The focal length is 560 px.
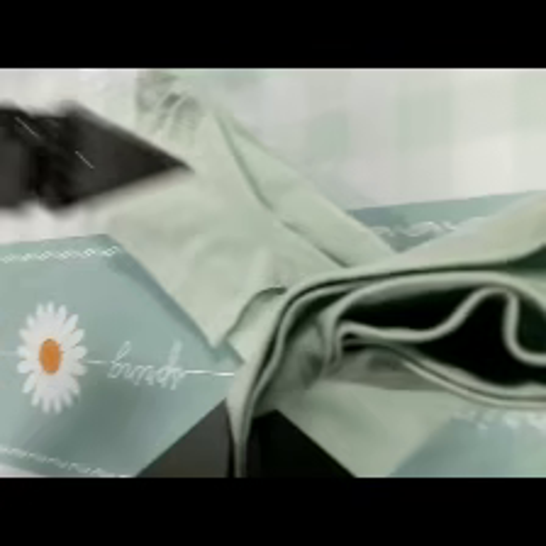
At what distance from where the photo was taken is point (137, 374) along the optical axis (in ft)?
1.79

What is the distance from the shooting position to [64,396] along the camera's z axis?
0.61 metres

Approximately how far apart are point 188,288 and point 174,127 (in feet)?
0.51

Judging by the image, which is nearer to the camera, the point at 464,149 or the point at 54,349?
the point at 464,149

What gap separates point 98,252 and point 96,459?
0.706ft

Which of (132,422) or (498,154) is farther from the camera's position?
(132,422)

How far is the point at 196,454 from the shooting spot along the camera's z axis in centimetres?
14.3

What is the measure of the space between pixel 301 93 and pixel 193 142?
108 mm

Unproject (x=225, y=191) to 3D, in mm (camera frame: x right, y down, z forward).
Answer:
(-10, -97, 481)

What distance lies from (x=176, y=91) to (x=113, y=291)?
0.21 m

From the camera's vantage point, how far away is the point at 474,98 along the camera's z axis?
38.5 cm

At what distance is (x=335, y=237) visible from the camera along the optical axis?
422 mm

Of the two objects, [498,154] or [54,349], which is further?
[54,349]

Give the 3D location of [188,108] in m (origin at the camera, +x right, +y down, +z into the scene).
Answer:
(-0.045, -0.182, 0.521)

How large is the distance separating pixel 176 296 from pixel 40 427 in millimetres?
251

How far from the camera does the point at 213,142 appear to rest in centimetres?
49.4

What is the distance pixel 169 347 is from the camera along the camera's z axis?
52.6cm

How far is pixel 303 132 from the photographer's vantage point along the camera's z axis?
0.46 meters

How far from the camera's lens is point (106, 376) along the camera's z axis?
572 millimetres

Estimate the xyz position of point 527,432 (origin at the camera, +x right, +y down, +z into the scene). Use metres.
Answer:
(0.180, 0.080, 0.348)

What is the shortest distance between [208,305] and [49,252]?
26.0 cm
